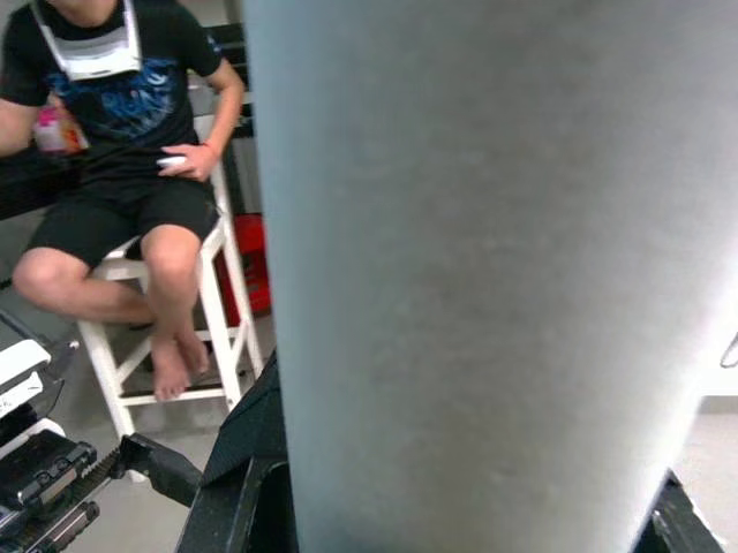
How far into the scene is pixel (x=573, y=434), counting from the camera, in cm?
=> 5.1 centimeters.
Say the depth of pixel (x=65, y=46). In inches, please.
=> 39.5 inches.
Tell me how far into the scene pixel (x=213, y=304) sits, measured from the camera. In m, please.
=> 1.102 meters.
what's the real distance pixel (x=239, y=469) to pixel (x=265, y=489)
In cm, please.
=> 0.5 centimeters.
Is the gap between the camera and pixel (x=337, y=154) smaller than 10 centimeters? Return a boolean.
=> True
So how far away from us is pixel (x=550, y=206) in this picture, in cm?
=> 4.3 centimeters.
